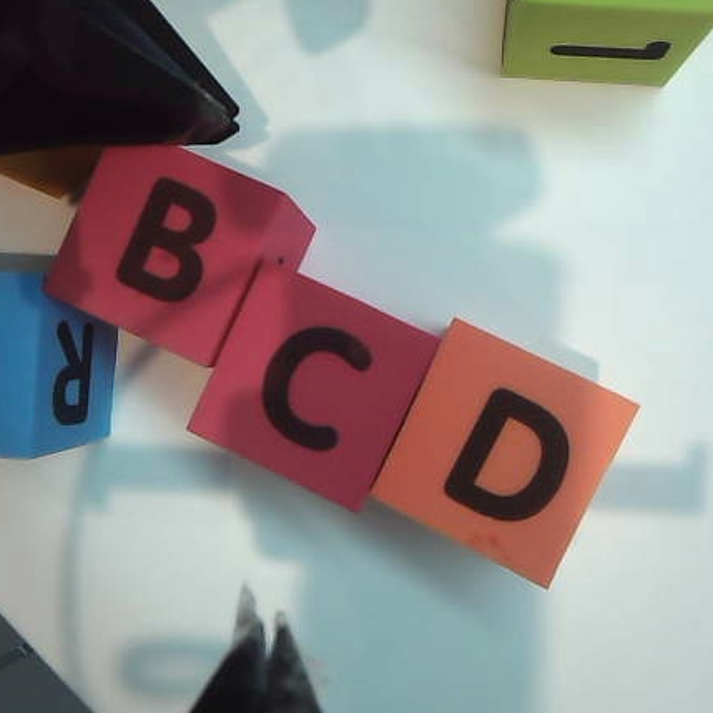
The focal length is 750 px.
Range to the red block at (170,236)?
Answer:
About 7.8 inches.
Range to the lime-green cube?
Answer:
About 7.6 inches.
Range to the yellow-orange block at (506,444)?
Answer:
About 7.4 inches.
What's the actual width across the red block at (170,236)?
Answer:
That'd be about 2.0 inches.
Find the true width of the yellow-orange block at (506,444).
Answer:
Somewhere near 1.9 inches.
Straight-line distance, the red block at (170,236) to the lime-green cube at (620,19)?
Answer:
approx 5.0 inches
